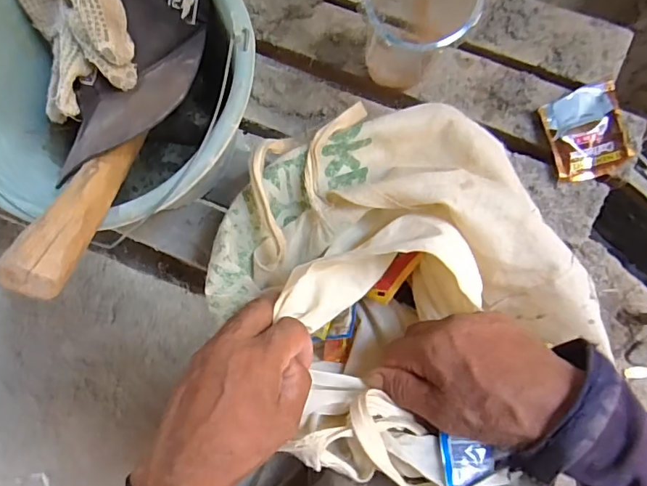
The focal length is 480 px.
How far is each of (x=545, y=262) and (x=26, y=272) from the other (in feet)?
1.112

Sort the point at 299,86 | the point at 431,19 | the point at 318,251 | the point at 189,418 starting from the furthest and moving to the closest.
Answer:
the point at 299,86
the point at 431,19
the point at 318,251
the point at 189,418

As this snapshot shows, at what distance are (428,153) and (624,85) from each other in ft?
1.690

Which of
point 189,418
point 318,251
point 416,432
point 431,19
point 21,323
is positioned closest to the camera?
point 189,418

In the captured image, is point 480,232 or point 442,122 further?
point 442,122

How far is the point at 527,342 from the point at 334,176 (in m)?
0.202

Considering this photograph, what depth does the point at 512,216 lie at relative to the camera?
35.5 cm

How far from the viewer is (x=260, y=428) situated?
0.291 m

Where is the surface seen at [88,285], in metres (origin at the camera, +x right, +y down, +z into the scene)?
(-0.678, 0.123, 1.321)

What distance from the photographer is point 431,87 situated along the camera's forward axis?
1.706 feet

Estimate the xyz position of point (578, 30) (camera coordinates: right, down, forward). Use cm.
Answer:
(25.6, -21.6, 51.6)

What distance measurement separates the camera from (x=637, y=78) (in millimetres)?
761

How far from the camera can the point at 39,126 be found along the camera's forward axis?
17.28 inches

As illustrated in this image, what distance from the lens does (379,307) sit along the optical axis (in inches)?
17.14

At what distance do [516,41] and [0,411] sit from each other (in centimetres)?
151.6

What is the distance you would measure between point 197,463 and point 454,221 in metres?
0.238

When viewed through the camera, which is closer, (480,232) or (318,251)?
(480,232)

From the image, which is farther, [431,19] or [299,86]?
[299,86]

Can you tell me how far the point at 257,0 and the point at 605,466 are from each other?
52.1 centimetres

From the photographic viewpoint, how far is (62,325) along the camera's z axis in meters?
1.311

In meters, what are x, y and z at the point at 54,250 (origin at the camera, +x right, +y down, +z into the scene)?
(-0.158, 0.005, 0.268)

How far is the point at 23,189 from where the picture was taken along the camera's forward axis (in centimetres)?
36.6

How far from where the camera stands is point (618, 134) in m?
0.478
